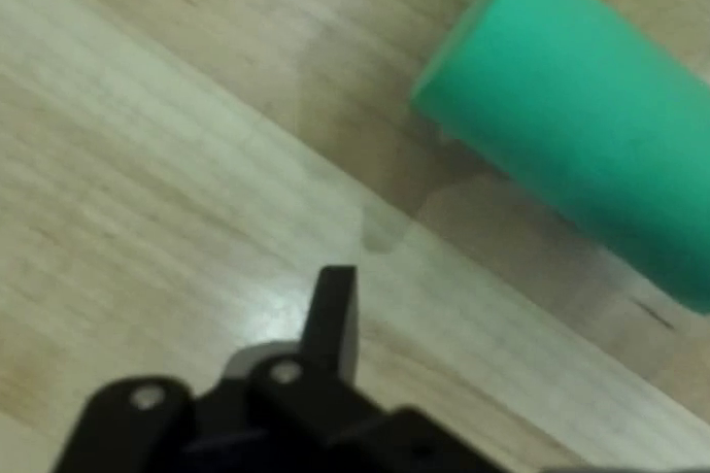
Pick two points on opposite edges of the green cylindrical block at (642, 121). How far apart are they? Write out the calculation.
Real span ≈ 3.6 cm
Edge pixels: (567, 218), (684, 67)
Span in pixels = √((684 − 567)² + (218 − 67)²) = 191 px
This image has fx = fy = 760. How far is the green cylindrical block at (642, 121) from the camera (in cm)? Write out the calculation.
Depth = focal length × real span / span in pixels = 760 × 3.6 / 191 = 14.3 cm
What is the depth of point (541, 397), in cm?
19.3
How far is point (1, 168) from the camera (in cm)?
17.9
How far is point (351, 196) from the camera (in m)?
0.178
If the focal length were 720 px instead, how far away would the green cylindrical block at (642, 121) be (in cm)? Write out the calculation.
Depth = focal length × real span / span in pixels = 720 × 3.6 / 191 = 13.6 cm
